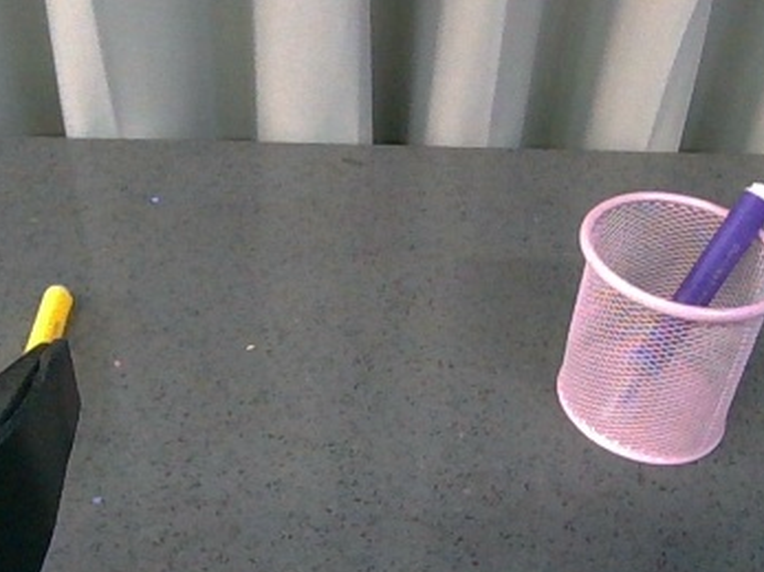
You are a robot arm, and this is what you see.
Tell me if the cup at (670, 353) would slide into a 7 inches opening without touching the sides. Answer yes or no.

yes

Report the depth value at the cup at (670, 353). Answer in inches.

about 14.5 inches

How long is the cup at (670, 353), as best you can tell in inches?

about 5.0 inches

